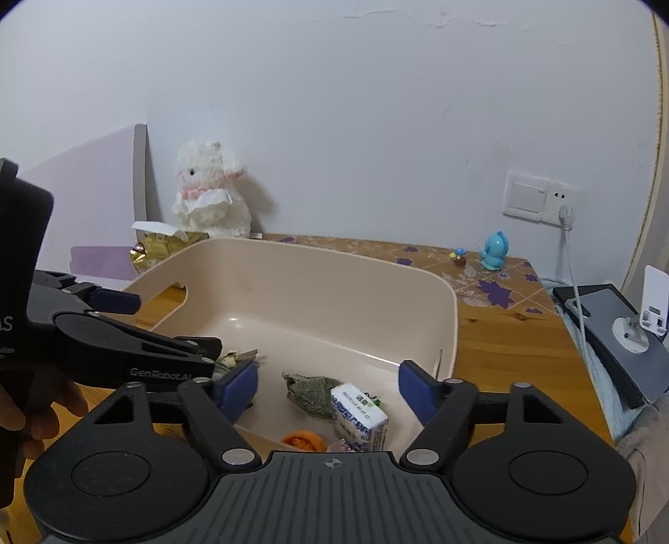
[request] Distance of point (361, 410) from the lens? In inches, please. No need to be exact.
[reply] Roughly 9 in.
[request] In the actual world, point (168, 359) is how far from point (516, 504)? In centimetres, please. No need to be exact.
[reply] Around 14 cm, point to point.
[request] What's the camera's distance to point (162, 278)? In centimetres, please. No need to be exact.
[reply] Looks like 31 cm.
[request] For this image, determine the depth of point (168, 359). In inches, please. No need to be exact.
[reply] I'd say 5 in.
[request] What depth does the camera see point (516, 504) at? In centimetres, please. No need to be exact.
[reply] Around 4 cm.
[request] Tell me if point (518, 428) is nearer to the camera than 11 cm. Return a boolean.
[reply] true
